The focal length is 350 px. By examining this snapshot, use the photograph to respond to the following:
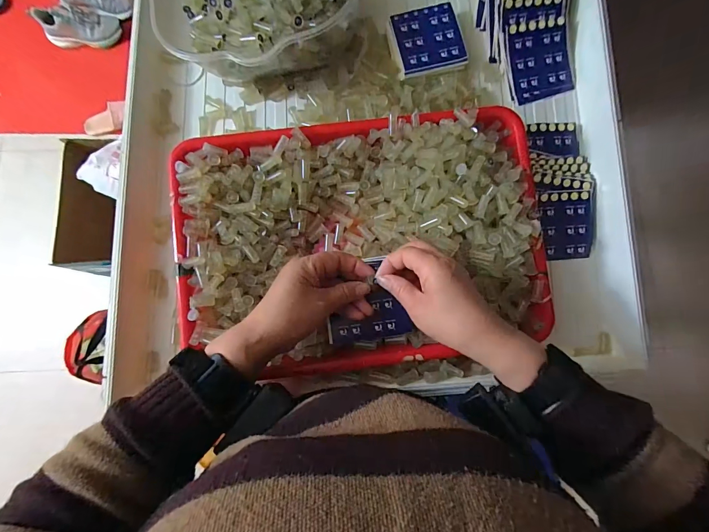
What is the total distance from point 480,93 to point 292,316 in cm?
34.8

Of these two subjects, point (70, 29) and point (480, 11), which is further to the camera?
point (70, 29)

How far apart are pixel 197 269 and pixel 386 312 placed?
20.4cm

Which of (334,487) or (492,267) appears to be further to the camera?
(492,267)

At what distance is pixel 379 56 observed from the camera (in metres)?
0.438

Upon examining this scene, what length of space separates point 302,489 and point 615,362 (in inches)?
15.64

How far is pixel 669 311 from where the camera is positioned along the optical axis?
1539 mm

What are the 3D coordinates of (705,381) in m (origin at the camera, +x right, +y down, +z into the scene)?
(1.524, 0.497, 1.515)

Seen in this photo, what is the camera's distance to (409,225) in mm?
388

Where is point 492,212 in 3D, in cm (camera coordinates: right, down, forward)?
(14.8, -5.7, 37.5)

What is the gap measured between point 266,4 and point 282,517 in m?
0.445

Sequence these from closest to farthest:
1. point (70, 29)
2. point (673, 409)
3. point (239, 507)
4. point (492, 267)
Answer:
point (239, 507)
point (492, 267)
point (70, 29)
point (673, 409)

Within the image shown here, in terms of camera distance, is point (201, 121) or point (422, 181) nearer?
point (422, 181)

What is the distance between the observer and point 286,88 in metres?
0.436

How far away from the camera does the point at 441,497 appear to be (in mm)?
179

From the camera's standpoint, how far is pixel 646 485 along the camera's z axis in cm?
24.5

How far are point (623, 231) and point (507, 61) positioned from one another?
0.245m

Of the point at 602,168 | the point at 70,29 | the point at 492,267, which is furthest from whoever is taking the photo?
the point at 70,29

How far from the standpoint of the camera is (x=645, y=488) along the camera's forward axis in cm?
24.4

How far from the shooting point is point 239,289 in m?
0.377

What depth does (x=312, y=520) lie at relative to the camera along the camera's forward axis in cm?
16.7

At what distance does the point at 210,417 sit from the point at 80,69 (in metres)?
1.994

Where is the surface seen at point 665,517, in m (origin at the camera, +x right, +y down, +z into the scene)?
(0.209, 0.169, 0.236)
